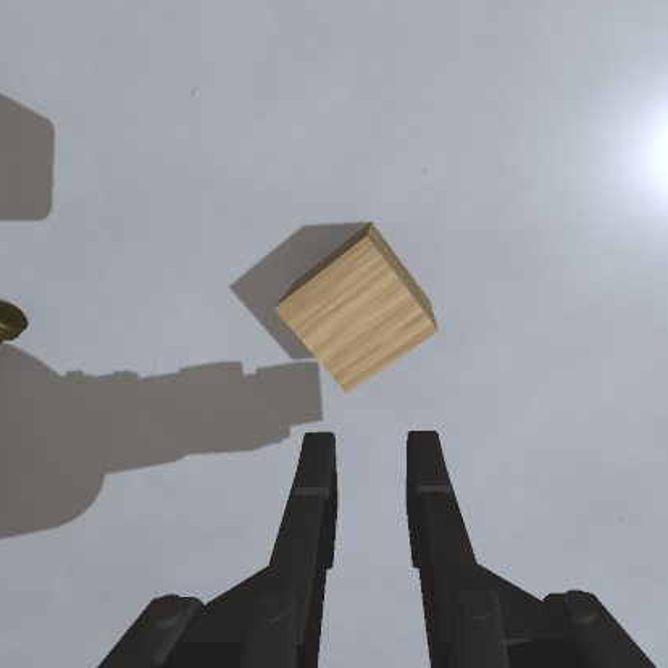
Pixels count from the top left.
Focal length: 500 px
How far away from the viewer does the cube at pixel (359, 308) sit?
A) 5 inches B) 34 inches C) 18 inches D) 10 inches
Answer:
A) 5 inches
What's the range from the camera to the point at (105, 120)?
A) 6 inches B) 27 inches C) 13 inches
Answer:
A) 6 inches
What's the 3D distance the point at (184, 110) to the point at (16, 183)? No need to be exact.
Answer:
2 inches
What's the depth to the point at (184, 110)?
A) 12 inches B) 6 inches C) 26 inches
Answer:
B) 6 inches
The point at (128, 417) — depth?
A) 4 inches B) 24 inches C) 7 inches D) 13 inches
Answer:
C) 7 inches
Which sits closer to the camera, the point at (97, 257) or the point at (94, 592), in this frame?
A) the point at (94, 592) B) the point at (97, 257)
Answer:
B) the point at (97, 257)
Looking at this photo, what's the depth of the point at (450, 468)?
A) 4 inches B) 7 inches C) 2 inches D) 13 inches
Answer:
B) 7 inches
Is the point at (16, 183) in excess of 4 inches from the lens?
A) Yes B) No
Answer:
A) Yes
